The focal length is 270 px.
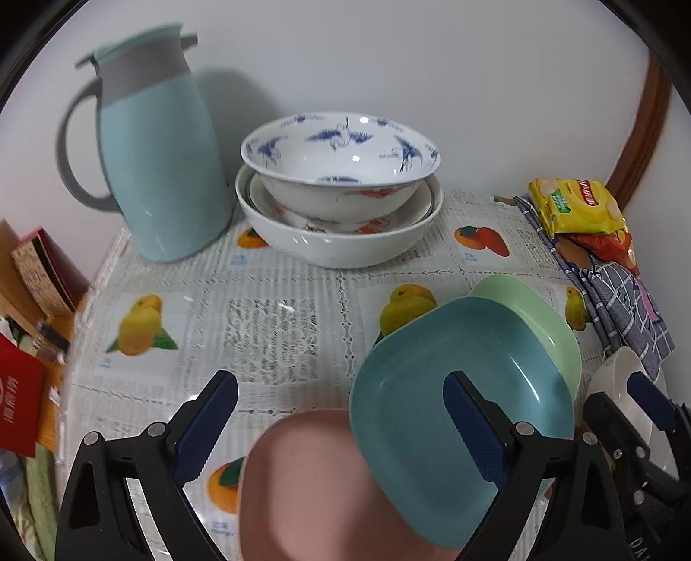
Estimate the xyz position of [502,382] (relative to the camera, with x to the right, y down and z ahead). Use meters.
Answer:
(0.110, 0.056, 0.152)

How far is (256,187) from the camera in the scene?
0.720 feet

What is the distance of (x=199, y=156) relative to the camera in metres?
0.190

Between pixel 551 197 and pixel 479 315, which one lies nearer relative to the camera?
pixel 479 315

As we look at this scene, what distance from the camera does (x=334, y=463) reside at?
5.79 inches

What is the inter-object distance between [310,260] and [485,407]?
0.549 ft

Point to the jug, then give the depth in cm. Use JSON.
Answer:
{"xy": [159, 172], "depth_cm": 16.6}

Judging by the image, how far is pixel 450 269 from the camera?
25.3 centimetres

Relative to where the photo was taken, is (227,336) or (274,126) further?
(274,126)

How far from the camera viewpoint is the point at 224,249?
25.3cm

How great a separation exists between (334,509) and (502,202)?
0.465 m

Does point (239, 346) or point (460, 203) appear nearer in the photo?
point (239, 346)

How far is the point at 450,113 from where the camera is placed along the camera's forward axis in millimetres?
271

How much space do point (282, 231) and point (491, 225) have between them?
28.8 cm

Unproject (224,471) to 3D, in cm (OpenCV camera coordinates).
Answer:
(-7.9, 11.7, 14.0)

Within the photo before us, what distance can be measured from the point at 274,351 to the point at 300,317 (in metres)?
0.035

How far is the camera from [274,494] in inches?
5.21

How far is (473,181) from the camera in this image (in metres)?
0.360

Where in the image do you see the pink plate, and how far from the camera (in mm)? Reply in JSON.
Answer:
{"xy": [311, 487], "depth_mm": 138}
